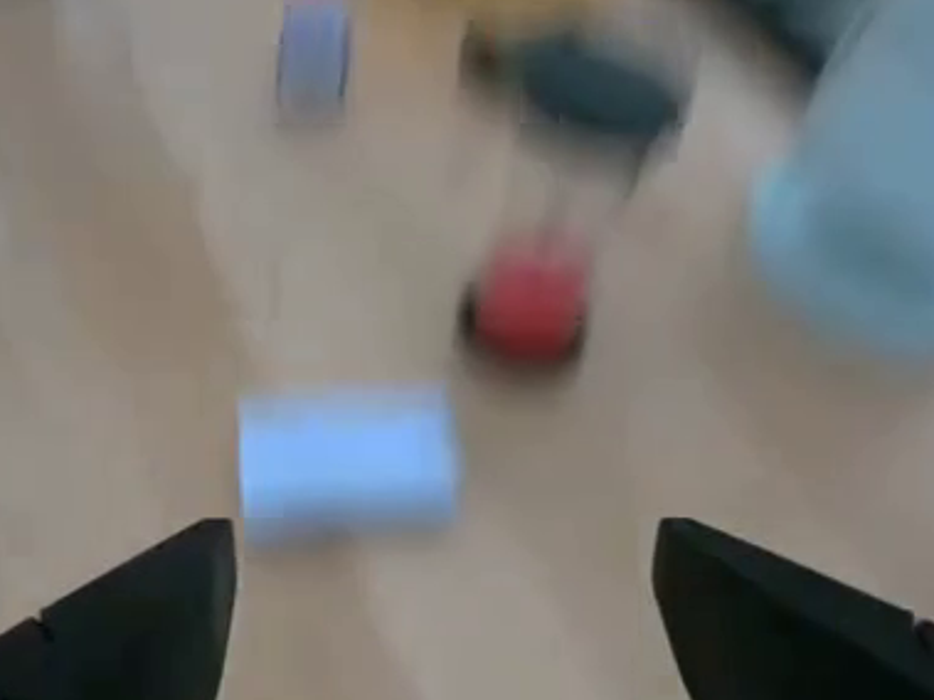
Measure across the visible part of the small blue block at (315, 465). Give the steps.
Real size ≈ 6.3 cm
Endpoints: (239, 472), (457, 454)
Apparent size = √((457 − 239)² + (472 − 454)²) = 219 px
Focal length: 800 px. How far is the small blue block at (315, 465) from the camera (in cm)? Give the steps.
Depth = focal length × real size ÷ apparent size = 800 × 6.3 ÷ 219 = 23.0 cm
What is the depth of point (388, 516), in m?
0.239
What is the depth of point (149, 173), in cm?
31.8
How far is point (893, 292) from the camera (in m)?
0.298
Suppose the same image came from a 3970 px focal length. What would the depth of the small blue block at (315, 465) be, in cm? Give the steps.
Depth = focal length × real size ÷ apparent size = 3970 × 6.3 ÷ 219 = 114.2 cm
